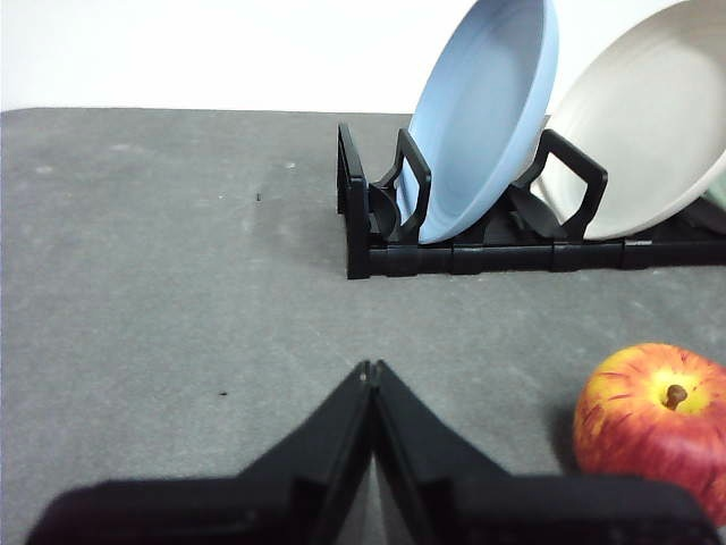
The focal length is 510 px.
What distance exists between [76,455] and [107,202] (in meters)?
0.276

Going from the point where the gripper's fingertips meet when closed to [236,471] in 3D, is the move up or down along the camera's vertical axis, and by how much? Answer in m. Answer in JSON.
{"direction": "down", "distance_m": 0.066}

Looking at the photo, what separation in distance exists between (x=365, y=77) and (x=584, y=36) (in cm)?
31.2

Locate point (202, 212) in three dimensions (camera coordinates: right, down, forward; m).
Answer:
(-0.148, -0.053, 0.451)

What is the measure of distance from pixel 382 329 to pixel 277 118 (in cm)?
44.9

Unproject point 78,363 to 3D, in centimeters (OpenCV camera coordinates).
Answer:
(-16.5, 5.1, 29.2)

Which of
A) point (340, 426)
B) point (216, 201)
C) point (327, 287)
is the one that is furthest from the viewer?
point (216, 201)

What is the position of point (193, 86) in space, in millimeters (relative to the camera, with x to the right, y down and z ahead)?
(-239, -250, 695)

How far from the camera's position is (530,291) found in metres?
0.378

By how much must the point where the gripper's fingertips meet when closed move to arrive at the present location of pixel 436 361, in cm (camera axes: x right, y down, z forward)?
(3.9, 2.6, 17.6)

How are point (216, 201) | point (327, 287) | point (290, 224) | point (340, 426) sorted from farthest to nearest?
1. point (216, 201)
2. point (290, 224)
3. point (327, 287)
4. point (340, 426)

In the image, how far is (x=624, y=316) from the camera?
1.175 ft

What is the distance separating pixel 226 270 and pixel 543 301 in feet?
0.756

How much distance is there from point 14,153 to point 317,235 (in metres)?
0.361

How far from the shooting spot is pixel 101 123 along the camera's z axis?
2.079 feet

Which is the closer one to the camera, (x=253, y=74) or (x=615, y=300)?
(x=615, y=300)

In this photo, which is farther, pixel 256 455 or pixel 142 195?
pixel 142 195

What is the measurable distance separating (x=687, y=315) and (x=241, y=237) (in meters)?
0.337

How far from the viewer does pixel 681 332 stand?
34.6 centimetres

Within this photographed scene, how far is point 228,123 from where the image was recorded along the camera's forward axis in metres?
0.661

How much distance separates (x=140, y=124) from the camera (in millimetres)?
640

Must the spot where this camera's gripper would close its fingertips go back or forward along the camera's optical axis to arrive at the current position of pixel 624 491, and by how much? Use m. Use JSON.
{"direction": "back", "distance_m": 0.078}

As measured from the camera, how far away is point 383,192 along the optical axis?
44.3 centimetres

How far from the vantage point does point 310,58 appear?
0.693m

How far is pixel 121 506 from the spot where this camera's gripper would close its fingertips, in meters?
0.083

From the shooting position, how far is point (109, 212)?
0.442 metres

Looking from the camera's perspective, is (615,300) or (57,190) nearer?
(615,300)
